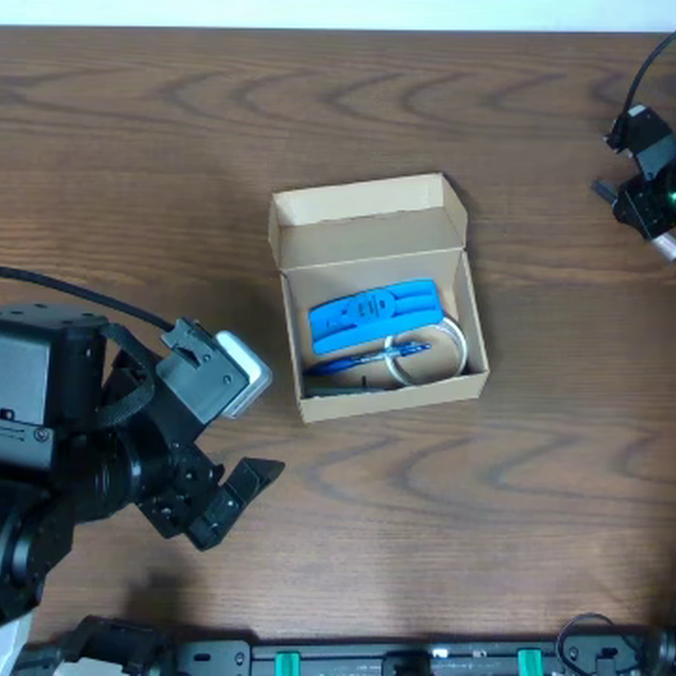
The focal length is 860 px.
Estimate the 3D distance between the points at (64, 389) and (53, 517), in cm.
7.0
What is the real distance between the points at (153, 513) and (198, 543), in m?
0.04
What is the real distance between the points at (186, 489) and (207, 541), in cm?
4.5
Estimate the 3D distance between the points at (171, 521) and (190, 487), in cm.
2.9
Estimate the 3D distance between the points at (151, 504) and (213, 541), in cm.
4.7
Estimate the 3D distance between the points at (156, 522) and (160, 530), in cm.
0.5
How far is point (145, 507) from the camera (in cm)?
56.0
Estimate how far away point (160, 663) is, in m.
0.69
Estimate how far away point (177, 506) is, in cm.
54.6
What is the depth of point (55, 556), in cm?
43.0
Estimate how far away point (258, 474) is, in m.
0.56
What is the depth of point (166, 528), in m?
0.55
